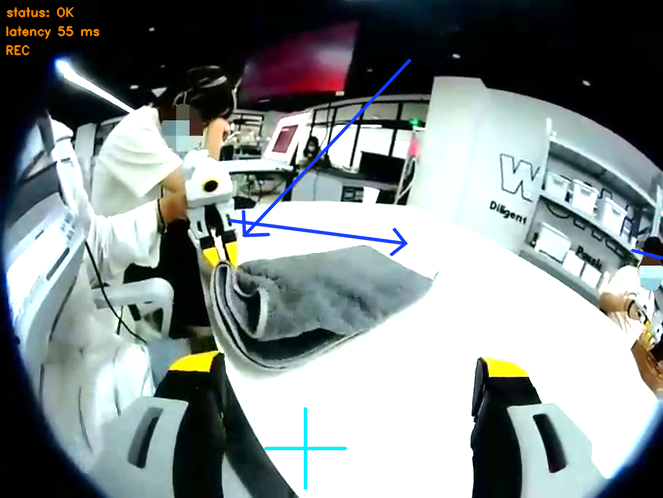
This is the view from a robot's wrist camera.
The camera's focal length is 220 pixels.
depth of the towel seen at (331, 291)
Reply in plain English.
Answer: I'd say 0.31 metres.
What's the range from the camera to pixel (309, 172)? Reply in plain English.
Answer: The camera is 2.64 metres from pixel (309, 172).
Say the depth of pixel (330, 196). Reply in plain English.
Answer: Roughly 2.46 metres from the viewpoint.
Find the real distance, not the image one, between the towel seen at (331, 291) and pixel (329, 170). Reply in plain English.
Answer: That's roughly 2.71 metres.
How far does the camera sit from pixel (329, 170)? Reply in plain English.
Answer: 2.74 metres from the camera.
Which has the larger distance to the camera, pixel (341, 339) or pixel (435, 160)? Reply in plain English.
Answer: Farther: pixel (435, 160)
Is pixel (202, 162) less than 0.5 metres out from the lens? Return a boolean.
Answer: True
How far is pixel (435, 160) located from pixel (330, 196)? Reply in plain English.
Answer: Around 1.48 metres, point to point.
